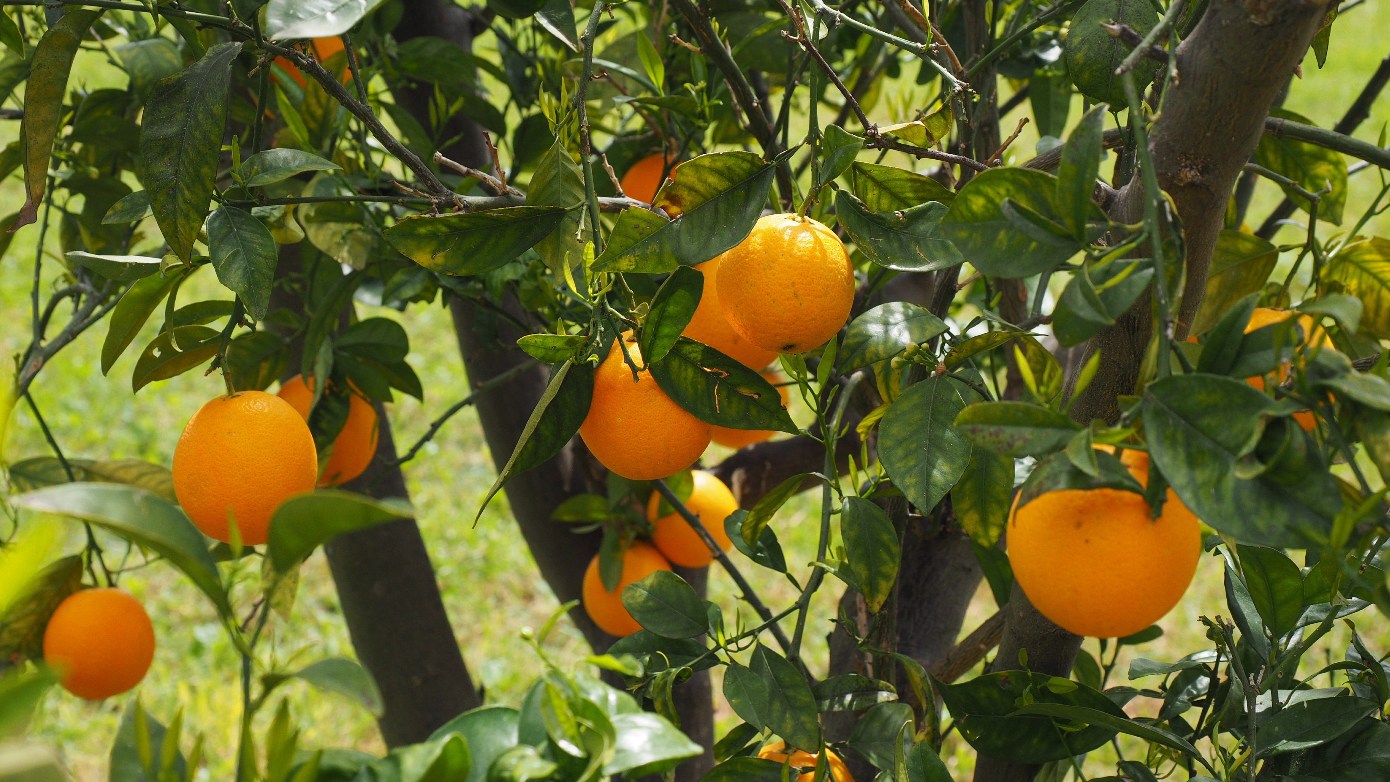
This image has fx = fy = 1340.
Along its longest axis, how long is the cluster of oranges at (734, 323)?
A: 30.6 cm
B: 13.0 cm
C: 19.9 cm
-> C
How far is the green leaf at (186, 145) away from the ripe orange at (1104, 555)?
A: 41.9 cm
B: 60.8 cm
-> A
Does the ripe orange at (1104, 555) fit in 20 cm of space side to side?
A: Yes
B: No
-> A
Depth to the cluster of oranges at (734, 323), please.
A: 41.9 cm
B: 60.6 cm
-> B
